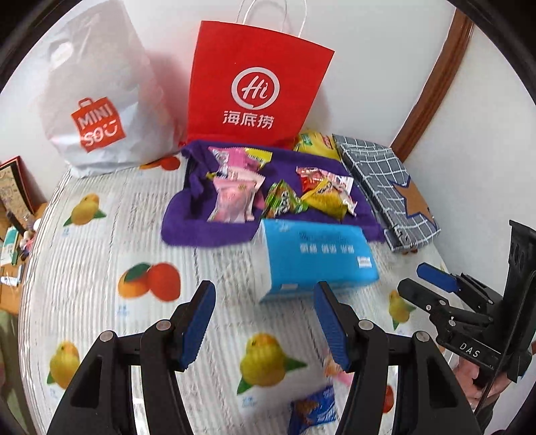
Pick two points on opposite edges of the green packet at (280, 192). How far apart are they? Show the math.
Real span: about 5.0 cm
Edge pixels: (278, 181), (285, 213)
Span in the image = sqrt((285 - 278)^2 + (213 - 181)^2) = 33 px
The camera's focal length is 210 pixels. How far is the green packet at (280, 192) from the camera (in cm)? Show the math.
Depth = focal length * real span / span in the image = 210 * 5.0 / 33 = 31.8 cm
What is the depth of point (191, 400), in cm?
14.7
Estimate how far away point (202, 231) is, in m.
0.245
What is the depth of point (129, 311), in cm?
18.7
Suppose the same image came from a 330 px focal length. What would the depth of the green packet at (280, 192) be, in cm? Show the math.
Depth = focal length * real span / span in the image = 330 * 5.0 / 33 = 50.0 cm
